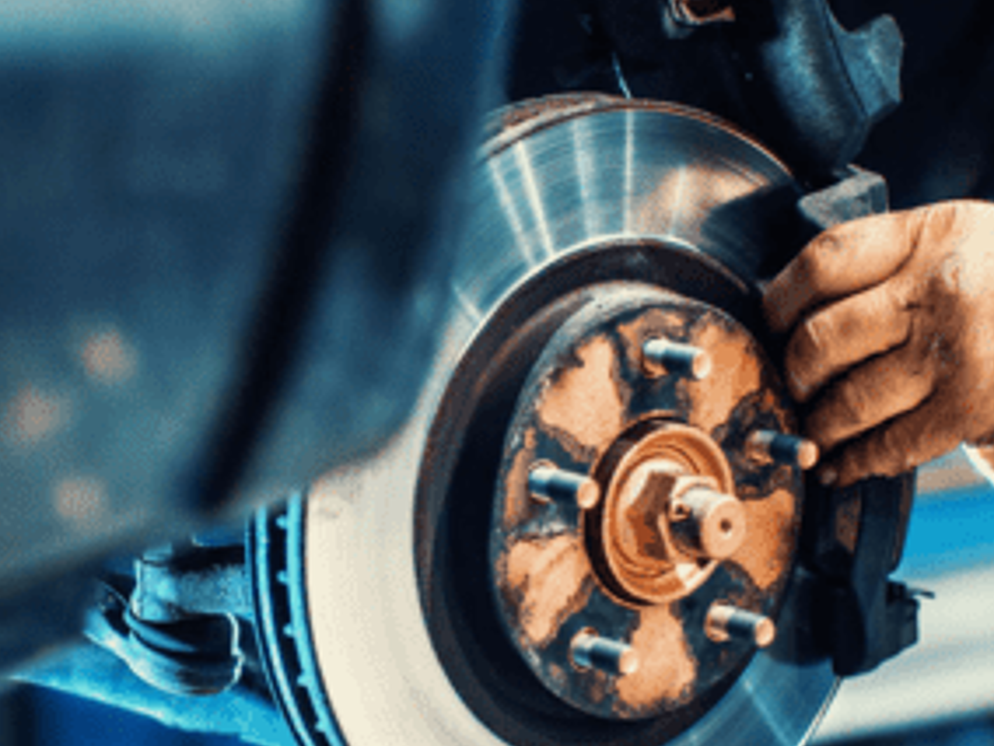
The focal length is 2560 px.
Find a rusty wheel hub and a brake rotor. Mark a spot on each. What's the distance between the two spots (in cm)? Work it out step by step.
Rusty wheel hub: pixel (645, 502), depth ≈ 89.1 cm
Brake rotor: pixel (568, 527), depth ≈ 88.9 cm
Gap across the image ≈ 2.8 cm
Depth gap = 89.1 - 88.9 = 0.2 cm
Total distance = √(gap across the image² + depth gap²) = √(2.8² + 0.2²) = 2.8 cm
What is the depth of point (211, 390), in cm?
64.2
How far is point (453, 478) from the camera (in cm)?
88.5
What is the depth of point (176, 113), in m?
0.627
